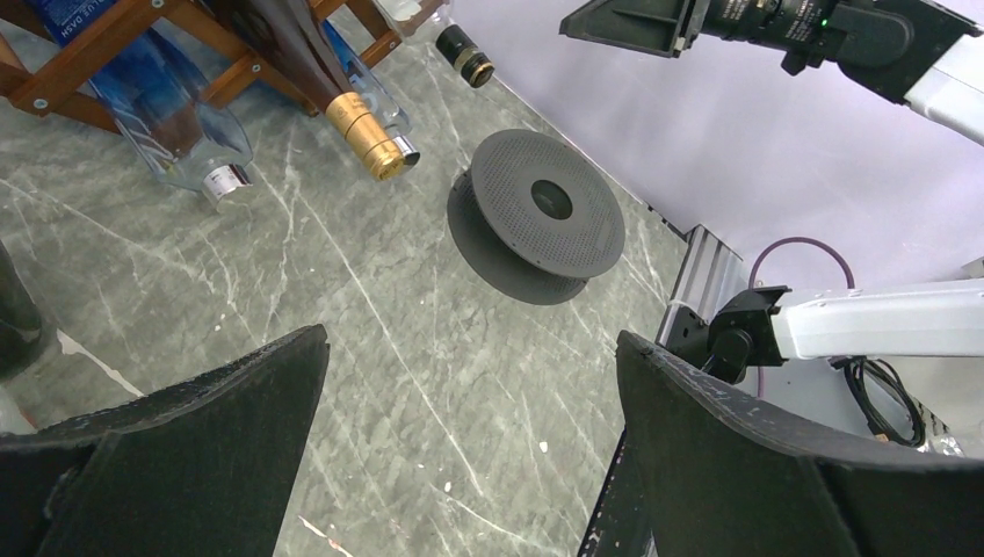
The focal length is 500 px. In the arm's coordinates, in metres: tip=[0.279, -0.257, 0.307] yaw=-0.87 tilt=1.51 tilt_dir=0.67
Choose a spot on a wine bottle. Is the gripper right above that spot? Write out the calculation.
Wine bottle: at (460, 57)
Spot straight below the gripper: (311, 509)
Offset right in the image ≈ 0.030 m
Offset up in the image ≈ 0.362 m
Image right, in the arm's axes = (cos(yaw), sin(yaw)) = (cos(-0.87), sin(-0.87)) = (0.645, -0.764)
Image up, in the arm's axes = (-sin(yaw), cos(yaw)) = (0.764, 0.645)
Move = offset right * image right + offset up * image up = 0.030 * (0.645, -0.764) + 0.362 * (0.764, 0.645) = (0.296, 0.211) m
Goal = tip + move = (0.279, -0.257) + (0.296, 0.211) = (0.575, -0.046) m
Distance to move = sqrt(0.296^2 + 0.211^2) = 0.364 m
Lined up (within 0.02 m)? 0.364 >= 0.02, so no
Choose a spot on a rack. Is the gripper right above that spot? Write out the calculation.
Rack: at (42, 93)
Spot straight below the gripper: (311, 509)
Offset right in the image ≈ -0.238 m
Offset up in the image ≈ 0.216 m
Image right, in the arm's axes = (cos(yaw), sin(yaw)) = (cos(-0.87), sin(-0.87)) = (0.645, -0.764)
Image up, in the arm's axes = (-sin(yaw), cos(yaw)) = (0.764, 0.645)
Move = offset right * image right + offset up * image up = -0.238 * (0.645, -0.764) + 0.216 * (0.764, 0.645) = (0.012, 0.321) m
Goal = tip + move = (0.279, -0.257) + (0.012, 0.321) = (0.291, 0.064) m
Distance to move = sqrt(0.012^2 + 0.321^2) = 0.321 m
Lined up (within 0.02 m)? 0.321 >= 0.02, so no
